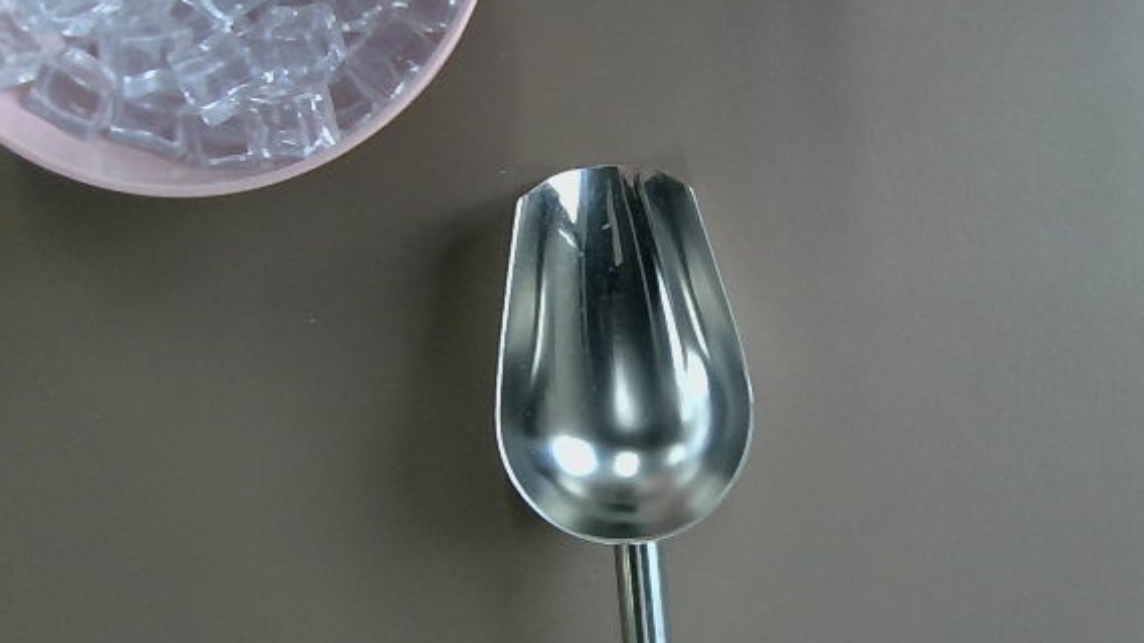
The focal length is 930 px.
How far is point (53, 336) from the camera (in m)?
0.385
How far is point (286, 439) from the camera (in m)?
0.392
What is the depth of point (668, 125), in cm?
39.0
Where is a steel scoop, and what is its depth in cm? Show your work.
Location: (622, 384)
Endpoints: (507, 471), (738, 471)
Span in the image = 738 - 507 = 231 px
Actual span ~ 8.9 cm
Depth = focal length * actual span / span in the image = 930 * 8.9 / 231 = 35.8 cm
